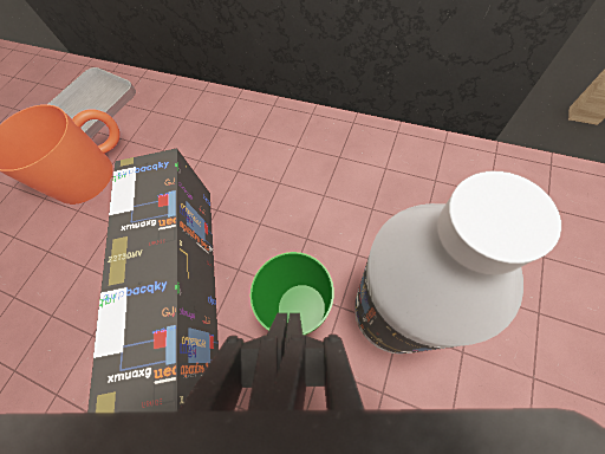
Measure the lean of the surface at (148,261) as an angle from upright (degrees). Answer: roughly 90 deg
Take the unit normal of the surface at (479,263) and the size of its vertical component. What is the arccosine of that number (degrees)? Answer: roughly 89 deg
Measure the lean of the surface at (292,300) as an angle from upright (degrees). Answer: roughly 90 deg
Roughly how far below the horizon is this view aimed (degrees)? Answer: roughly 65 deg
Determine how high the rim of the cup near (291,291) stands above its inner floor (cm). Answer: roughly 6.5 centimetres
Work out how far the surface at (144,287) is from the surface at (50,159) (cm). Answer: roughly 17.6 centimetres
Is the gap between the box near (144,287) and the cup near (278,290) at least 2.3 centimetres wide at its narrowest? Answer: yes
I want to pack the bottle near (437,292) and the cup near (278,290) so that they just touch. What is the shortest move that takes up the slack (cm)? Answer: roughly 1.7 centimetres
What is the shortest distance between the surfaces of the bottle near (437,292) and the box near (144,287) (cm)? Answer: roughly 11.9 centimetres
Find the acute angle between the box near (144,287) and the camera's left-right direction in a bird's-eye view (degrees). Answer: roughly 80 deg
